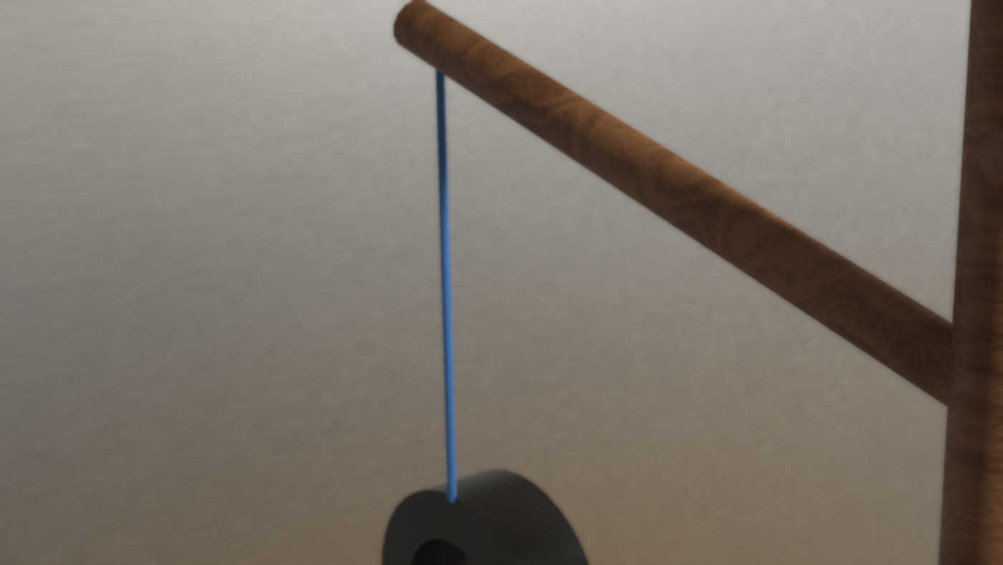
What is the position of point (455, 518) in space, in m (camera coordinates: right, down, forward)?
(-0.010, 0.050, 0.287)

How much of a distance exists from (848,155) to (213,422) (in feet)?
2.08

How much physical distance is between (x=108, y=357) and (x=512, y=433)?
280mm

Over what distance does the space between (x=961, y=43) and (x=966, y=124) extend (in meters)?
1.11

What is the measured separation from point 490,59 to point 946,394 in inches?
4.19

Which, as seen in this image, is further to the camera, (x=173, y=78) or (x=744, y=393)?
(x=744, y=393)

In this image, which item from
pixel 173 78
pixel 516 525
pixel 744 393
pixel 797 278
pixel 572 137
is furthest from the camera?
pixel 744 393

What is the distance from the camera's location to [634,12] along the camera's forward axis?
0.81 metres

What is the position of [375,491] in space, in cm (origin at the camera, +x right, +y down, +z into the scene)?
(-6.4, 10.7, 68.6)

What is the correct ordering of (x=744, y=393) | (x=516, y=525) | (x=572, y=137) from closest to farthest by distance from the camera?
(x=572, y=137) → (x=516, y=525) → (x=744, y=393)

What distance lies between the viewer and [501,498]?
11.32 inches

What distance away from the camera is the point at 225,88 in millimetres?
580

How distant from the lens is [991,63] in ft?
0.56

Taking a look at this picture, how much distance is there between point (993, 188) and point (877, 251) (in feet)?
3.23

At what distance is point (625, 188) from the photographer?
0.744 feet

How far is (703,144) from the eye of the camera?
890 millimetres

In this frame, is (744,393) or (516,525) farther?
(744,393)

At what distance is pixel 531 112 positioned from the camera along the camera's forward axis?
241mm

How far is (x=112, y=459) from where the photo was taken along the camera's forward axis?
55.9cm

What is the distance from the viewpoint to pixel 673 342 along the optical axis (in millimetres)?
892

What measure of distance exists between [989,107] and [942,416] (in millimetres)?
1185

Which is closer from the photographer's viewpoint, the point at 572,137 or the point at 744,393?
the point at 572,137

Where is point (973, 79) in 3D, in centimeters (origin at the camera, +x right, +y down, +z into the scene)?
(6.1, -2.6, 17.4)
